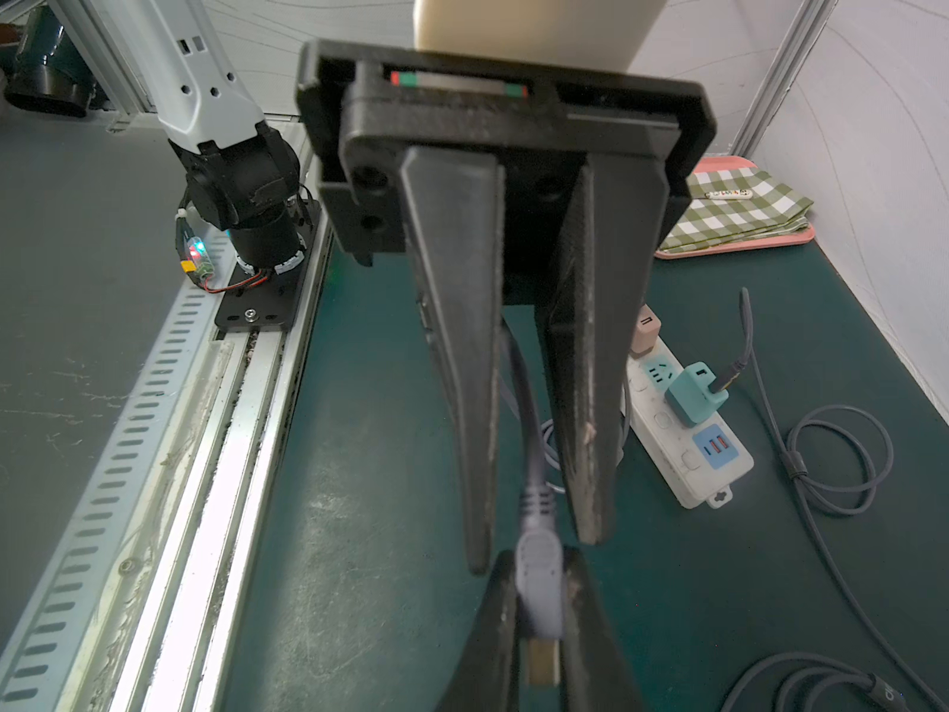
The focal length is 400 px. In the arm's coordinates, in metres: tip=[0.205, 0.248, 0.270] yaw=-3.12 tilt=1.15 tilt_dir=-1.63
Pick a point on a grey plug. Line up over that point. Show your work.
Grey plug: pixel (539, 587)
Spot straight below the gripper: (536, 575)
Gap right in the image ≈ -0.002 m
Gap up in the image ≈ -0.005 m
Image right, in the arm's axes = (cos(yaw), sin(yaw)) = (cos(-3.12), sin(-3.12)) = (-1.000, -0.022)
Image up, in the arm's axes = (-sin(yaw), cos(yaw)) = (0.022, -1.000)
Move = gap right × image right + gap up × image up = -0.002 × (-1.000, -0.022) + (-0.005) × (0.022, -1.000) = (0.002, 0.005) m
Target = tip + move = (0.205, 0.248) + (0.002, 0.005) = (0.207, 0.253) m
Distance to move = √(0.002² + 0.005²) = 0.005 m
Already lined up (within 0.02 m)? 0.005 < 0.02, so yes
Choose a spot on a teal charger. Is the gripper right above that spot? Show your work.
Teal charger: pixel (696, 394)
Spot straight below the gripper: (536, 575)
Gap right in the image ≈ 0.187 m
Gap up in the image ≈ 0.187 m
Image right, in the arm's axes = (cos(yaw), sin(yaw)) = (cos(-3.12), sin(-3.12)) = (-1.000, -0.022)
Image up, in the arm's axes = (-sin(yaw), cos(yaw)) = (0.022, -1.000)
Move = gap right × image right + gap up × image up = 0.187 × (-1.000, -0.022) + 0.187 × (0.022, -1.000) = (-0.183, -0.191) m
Target = tip + move = (0.205, 0.248) + (-0.183, -0.191) = (0.022, 0.057) m
Distance to move = √((-0.183)² + (-0.191)²) = 0.265 m
Lined up (within 0.02 m)? 0.265 ≥ 0.02, so no
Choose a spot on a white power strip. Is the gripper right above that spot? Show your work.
White power strip: pixel (682, 432)
Spot straight below the gripper: (536, 575)
Gap right in the image ≈ 0.186 m
Gap up in the image ≈ 0.168 m
Image right, in the arm's axes = (cos(yaw), sin(yaw)) = (cos(-3.12), sin(-3.12)) = (-1.000, -0.022)
Image up, in the arm's axes = (-sin(yaw), cos(yaw)) = (0.022, -1.000)
Move = gap right × image right + gap up × image up = 0.186 × (-1.000, -0.022) + 0.168 × (0.022, -1.000) = (-0.182, -0.172) m
Target = tip + move = (0.205, 0.248) + (-0.182, -0.172) = (0.023, 0.076) m
Distance to move = √((-0.182)² + (-0.172)²) = 0.250 m
Lined up (within 0.02 m)? 0.250 ≥ 0.02, so no
